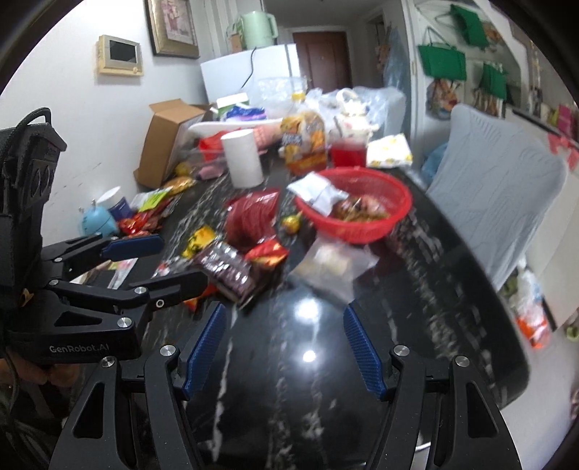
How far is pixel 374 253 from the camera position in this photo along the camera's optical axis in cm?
29.7

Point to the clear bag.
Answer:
[333, 263]

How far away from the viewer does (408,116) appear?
158.2 cm

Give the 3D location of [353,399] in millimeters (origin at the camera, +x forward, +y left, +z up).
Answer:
(164, -63, -141)

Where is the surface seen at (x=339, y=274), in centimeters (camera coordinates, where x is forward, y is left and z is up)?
(24.2, -6.1, -3.0)

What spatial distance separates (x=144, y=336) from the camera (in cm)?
24.0

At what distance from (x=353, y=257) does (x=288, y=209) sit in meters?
0.193

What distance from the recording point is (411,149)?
170.8 centimetres

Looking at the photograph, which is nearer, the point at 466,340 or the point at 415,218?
the point at 466,340

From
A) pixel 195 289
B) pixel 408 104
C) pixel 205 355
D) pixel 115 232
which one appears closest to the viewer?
pixel 205 355

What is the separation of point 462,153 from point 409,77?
1579 mm

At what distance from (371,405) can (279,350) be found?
0.362 ft

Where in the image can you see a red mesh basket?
(398, 202)

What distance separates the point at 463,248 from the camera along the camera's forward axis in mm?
271

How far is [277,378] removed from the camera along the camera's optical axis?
0.192m

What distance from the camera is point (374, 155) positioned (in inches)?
18.82

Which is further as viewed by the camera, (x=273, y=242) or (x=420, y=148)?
(x=420, y=148)

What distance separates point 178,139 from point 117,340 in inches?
24.75

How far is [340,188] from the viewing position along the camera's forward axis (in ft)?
1.294
